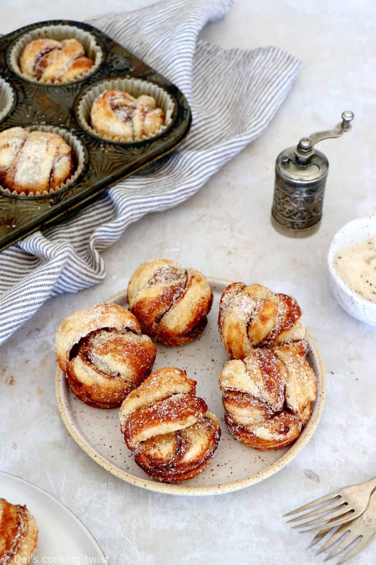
(1) Measure the width of the silver pepper grinder from the image.
(A) 21 mm (B) 15 mm (C) 30 mm (D) 43 mm
Solution: (D)
(2) How wide should I open the fingers to get around the speckled ceramic plate at (207, 375)?
(A) 845 mm (B) 1808 mm (C) 185 mm (D) 395 mm
Solution: (C)
(3) How long is the silver pepper grinder?
(A) 218 mm (B) 119 mm
Solution: (B)
